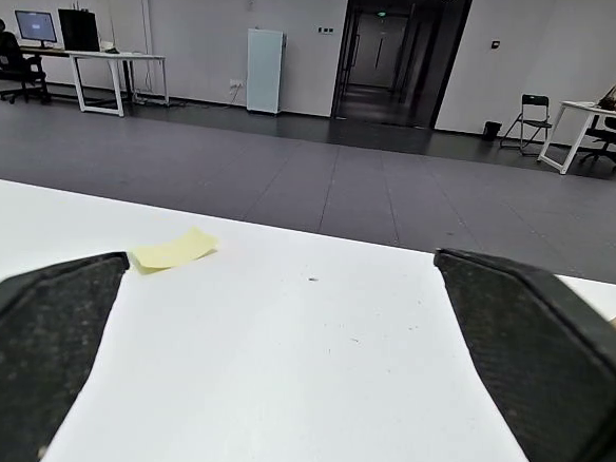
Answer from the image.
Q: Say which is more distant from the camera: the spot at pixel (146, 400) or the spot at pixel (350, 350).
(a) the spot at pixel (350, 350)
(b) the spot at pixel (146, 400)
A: a
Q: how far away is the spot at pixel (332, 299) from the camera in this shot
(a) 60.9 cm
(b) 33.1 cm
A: b
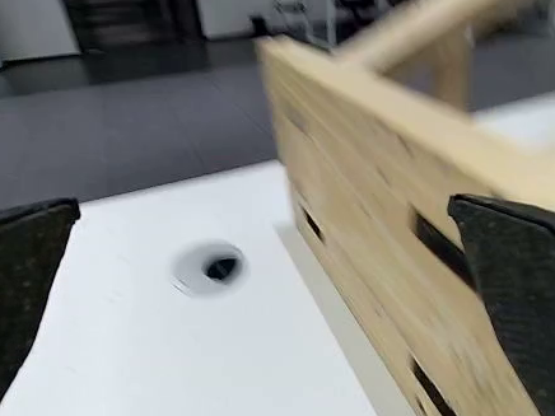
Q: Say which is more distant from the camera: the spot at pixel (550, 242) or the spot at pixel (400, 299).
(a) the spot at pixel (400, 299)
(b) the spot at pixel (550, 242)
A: a
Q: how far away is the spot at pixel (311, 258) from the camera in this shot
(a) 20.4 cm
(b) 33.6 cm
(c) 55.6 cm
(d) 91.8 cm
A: b
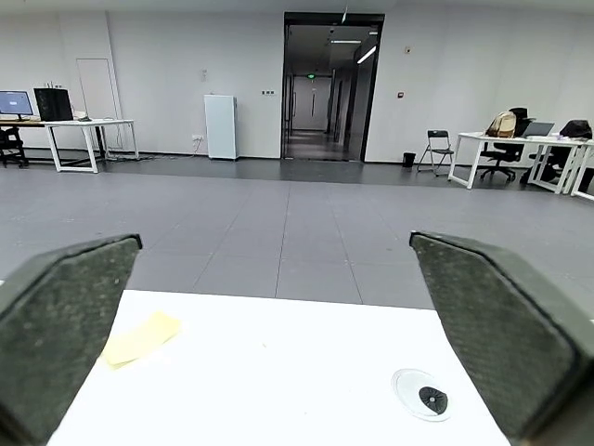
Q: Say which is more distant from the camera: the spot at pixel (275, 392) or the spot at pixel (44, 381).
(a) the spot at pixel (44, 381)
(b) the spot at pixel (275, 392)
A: b
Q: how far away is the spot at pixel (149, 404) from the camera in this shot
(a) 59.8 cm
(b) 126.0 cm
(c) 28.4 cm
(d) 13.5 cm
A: c
